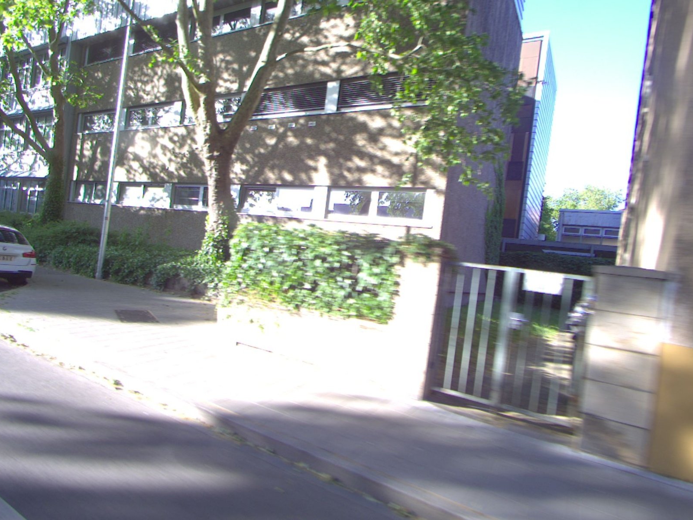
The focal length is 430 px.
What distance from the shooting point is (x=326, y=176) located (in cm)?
1559

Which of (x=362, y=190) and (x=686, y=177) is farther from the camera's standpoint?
(x=362, y=190)

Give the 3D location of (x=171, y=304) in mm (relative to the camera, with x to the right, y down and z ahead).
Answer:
(-3933, 973, 9417)

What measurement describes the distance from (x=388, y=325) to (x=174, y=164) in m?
17.9

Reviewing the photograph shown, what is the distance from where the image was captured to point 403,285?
4.88 m

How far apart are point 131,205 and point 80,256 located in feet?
29.8

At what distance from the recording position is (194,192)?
21045 mm

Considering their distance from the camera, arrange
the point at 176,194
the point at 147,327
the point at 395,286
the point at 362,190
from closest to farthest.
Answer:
the point at 395,286, the point at 147,327, the point at 362,190, the point at 176,194

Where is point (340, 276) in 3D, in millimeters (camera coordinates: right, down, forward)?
(-81, 199, 5391)

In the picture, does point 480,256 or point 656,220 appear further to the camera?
point 480,256

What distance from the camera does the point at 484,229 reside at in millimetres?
18749

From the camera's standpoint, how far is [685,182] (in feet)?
12.4

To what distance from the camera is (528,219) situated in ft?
99.3

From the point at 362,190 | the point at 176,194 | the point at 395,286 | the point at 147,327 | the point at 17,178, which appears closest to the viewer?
the point at 395,286

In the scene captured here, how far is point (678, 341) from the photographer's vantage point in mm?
3708

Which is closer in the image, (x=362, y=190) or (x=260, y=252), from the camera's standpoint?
(x=260, y=252)

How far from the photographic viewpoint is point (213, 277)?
1057 centimetres

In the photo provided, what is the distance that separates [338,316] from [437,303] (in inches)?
47.9

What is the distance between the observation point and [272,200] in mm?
20155

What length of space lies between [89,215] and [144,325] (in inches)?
768

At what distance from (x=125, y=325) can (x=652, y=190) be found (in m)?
8.14

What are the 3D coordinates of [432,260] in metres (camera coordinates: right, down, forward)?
(0.93, 0.00, 4.74)

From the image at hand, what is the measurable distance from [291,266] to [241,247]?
0.91 meters
